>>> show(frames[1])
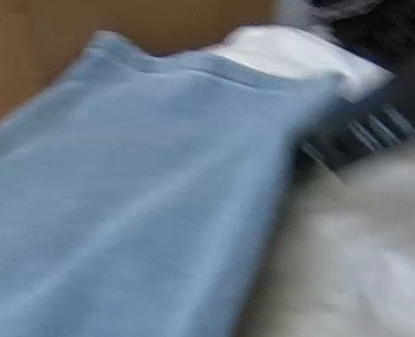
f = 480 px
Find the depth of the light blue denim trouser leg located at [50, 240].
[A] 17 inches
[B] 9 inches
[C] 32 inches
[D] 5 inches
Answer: [B] 9 inches
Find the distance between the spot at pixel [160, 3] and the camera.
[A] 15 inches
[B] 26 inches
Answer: [A] 15 inches
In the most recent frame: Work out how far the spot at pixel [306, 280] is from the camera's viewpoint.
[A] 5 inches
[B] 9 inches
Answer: [B] 9 inches
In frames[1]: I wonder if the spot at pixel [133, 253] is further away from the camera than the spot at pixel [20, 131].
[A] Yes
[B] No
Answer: [B] No
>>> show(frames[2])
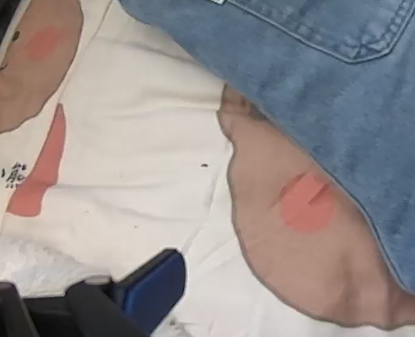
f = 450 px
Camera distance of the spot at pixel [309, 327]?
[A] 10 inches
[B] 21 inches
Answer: [A] 10 inches
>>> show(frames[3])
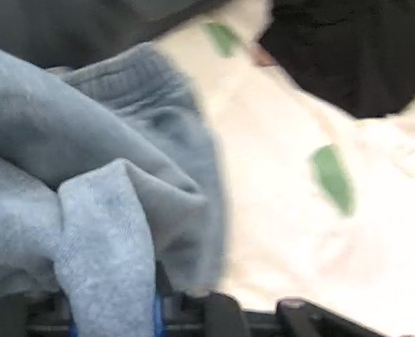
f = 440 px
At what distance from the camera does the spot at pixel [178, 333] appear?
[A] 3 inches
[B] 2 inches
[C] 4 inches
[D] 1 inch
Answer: [C] 4 inches
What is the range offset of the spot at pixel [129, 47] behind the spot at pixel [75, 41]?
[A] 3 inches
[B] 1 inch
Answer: [A] 3 inches
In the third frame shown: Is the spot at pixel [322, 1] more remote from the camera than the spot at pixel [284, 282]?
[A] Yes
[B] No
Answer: [A] Yes
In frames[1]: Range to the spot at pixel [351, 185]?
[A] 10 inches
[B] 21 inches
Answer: [A] 10 inches
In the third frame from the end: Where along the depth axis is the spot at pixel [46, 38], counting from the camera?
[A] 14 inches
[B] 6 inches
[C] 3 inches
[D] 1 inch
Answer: [A] 14 inches
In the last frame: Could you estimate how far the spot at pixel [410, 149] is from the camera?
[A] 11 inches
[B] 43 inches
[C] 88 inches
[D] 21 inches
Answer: [D] 21 inches
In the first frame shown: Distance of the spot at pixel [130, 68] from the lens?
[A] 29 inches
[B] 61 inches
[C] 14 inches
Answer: [C] 14 inches
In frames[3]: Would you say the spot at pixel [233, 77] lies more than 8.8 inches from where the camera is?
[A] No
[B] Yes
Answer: [B] Yes
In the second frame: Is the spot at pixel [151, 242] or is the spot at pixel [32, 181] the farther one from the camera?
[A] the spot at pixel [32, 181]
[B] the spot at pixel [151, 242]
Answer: [A] the spot at pixel [32, 181]
